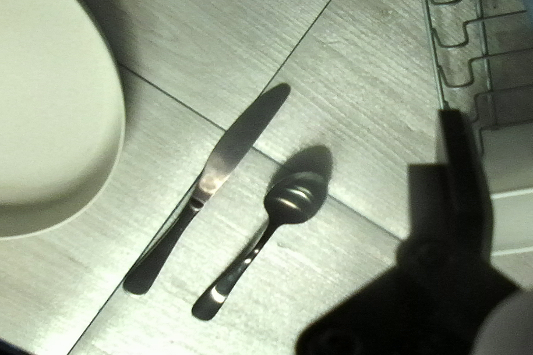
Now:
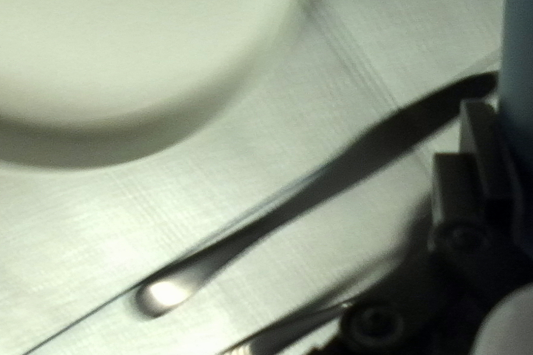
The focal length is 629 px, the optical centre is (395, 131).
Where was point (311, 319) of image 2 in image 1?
[242, 271]
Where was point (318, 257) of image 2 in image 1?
[228, 231]
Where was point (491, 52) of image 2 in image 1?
[277, 69]
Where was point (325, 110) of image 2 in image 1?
[186, 140]
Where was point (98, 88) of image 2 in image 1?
[42, 170]
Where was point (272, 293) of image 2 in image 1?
[210, 260]
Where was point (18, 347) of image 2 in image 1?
[76, 329]
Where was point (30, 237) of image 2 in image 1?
[50, 266]
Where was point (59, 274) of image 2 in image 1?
[77, 282]
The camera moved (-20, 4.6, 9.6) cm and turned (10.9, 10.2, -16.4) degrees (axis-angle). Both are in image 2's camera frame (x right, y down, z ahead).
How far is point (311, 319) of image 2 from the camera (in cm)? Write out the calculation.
Same point in image 1: (242, 271)
Lens distortion: small
Corrected for the turn = (242, 271) rotated by (-10.9, -10.2, 16.4) degrees = (47, 343)
Parallax in x = 47 - 311 = -264 px
Pixels from centre = 47 - 395 = -348 px
Depth = (focal length * move right - pixels from centre * move ahead) / parallax = (629 * (-20) - (-348) * 9.6) / (-264) = (-12580 - (-3340.8)) / (-264) = -9239.2 / (-264) = 35.0 cm
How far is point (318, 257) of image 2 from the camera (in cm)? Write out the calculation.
Same point in image 1: (228, 231)
Lens distortion: small
Corrected for the turn = (228, 231) rotated by (-10.9, -10.2, 16.4) degrees = (48, 294)
Parallax in x = 48 - 318 = -270 px
Pixels from centre = 48 - 395 = -347 px
Depth = (focal length * move right - pixels from centre * move ahead) / parallax = (629 * (-20) - (-347) * 9.6) / (-270) = (-12580 - (-3331.2)) / (-270) = -9248.8 / (-270) = 34.3 cm
